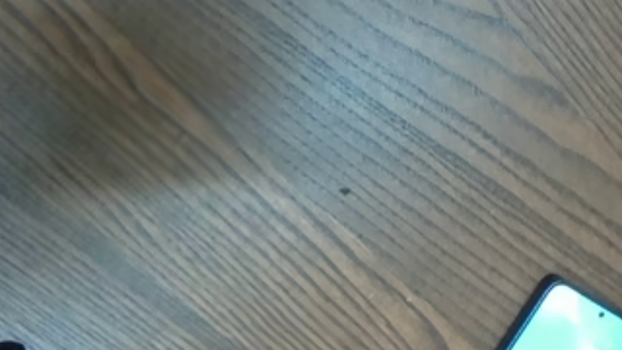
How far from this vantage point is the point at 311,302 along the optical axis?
300 mm

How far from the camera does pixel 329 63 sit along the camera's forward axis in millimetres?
273

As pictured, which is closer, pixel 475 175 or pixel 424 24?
pixel 424 24

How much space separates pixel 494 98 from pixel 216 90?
0.13 meters

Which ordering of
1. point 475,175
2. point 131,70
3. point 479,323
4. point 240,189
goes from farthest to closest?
point 479,323 > point 475,175 > point 240,189 > point 131,70

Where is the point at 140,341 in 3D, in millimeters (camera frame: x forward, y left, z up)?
(288, 75, -74)

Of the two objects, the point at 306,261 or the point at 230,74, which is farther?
the point at 306,261

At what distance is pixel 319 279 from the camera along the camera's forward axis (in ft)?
0.98

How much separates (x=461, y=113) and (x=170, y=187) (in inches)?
5.34

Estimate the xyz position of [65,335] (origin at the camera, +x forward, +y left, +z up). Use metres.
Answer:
(0.280, 0.106, -0.069)

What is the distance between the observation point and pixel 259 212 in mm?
283

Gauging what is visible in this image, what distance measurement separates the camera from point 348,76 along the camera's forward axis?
27.6 centimetres

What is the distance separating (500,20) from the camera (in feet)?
0.93

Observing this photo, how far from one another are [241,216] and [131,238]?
4.8 centimetres

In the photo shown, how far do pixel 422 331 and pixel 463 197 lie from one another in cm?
7.1

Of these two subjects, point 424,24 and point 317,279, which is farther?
point 317,279

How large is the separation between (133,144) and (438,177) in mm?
138

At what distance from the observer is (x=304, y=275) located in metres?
0.29

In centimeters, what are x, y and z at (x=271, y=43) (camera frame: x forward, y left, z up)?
(26.6, 1.6, 5.5)

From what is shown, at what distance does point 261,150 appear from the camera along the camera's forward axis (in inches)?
10.89

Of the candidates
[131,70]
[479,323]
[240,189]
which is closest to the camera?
[131,70]

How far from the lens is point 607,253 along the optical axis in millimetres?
328

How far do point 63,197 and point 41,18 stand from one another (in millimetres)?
72
